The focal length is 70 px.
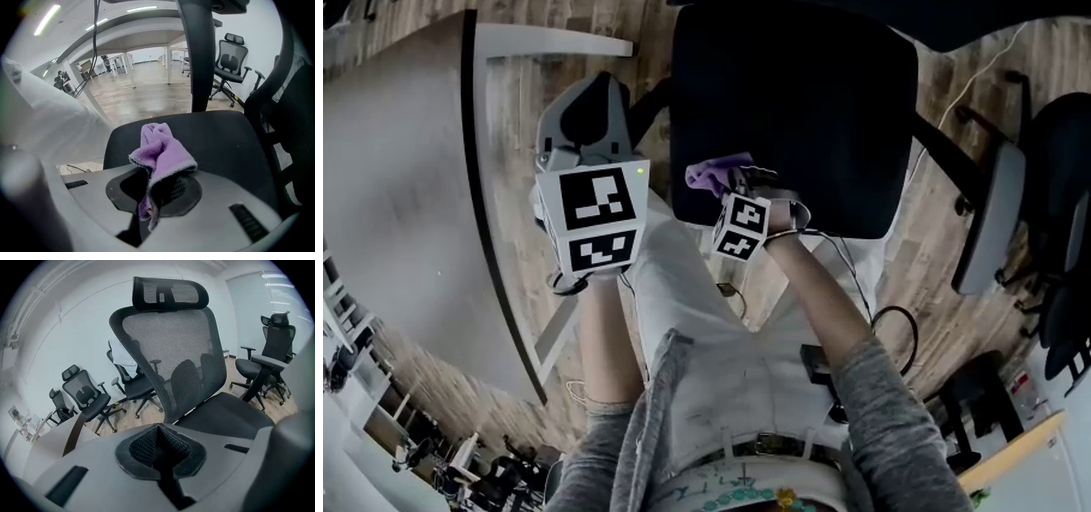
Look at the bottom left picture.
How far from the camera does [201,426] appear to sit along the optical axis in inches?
12.72

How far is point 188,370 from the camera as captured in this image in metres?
0.282

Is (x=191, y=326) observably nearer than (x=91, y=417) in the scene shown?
Yes

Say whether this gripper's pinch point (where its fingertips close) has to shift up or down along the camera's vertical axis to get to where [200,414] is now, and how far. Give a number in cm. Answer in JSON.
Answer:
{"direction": "down", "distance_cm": 10.5}

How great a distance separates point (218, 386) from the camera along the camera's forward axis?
0.368 metres

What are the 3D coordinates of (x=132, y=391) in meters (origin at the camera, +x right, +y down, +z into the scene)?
(-0.305, 0.046, 0.867)

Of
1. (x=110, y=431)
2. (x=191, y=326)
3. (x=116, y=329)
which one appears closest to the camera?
(x=116, y=329)

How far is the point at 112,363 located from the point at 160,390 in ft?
4.049

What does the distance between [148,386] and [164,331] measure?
2.236ft

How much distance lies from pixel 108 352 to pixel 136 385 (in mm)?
648

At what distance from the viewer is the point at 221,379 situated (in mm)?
352

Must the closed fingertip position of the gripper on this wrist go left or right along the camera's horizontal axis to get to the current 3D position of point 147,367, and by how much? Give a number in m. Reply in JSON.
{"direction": "left", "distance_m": 0.041}

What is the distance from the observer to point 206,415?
36.4cm

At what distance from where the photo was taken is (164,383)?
25.6 centimetres

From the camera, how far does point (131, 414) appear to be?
115.5cm

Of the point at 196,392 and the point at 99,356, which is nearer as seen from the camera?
the point at 196,392

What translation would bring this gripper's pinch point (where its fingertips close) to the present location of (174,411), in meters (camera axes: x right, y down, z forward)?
(0.063, 0.048, 0.186)

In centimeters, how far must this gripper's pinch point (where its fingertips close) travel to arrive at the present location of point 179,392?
19.7

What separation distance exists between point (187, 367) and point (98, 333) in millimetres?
1407

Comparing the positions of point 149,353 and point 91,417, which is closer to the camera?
point 149,353

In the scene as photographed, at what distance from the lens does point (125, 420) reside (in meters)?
1.092

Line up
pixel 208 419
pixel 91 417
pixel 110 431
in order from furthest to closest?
1. pixel 110 431
2. pixel 91 417
3. pixel 208 419

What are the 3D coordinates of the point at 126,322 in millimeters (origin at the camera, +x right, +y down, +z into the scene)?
(-98, -202, 180)

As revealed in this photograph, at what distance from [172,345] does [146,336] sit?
0.313 feet

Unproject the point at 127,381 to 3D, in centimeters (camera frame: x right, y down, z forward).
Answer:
(-47.8, -8.9, 114.6)

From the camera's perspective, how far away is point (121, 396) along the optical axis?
1436 mm

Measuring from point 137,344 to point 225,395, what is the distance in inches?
23.53
